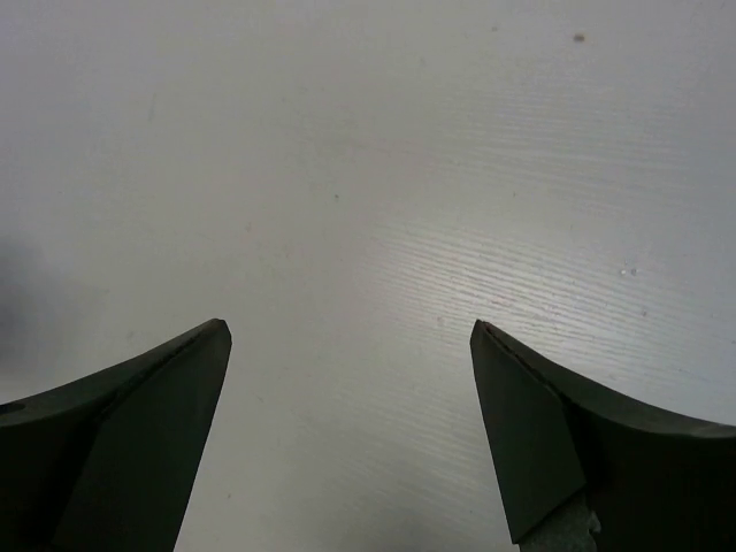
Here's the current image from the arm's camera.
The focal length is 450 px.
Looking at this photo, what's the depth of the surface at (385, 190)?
30.0 cm

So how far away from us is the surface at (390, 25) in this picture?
33.4 cm

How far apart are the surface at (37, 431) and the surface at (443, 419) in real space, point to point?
21.4 cm

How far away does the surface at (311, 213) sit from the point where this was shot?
31.4 cm

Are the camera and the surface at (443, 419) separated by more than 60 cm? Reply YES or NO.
NO

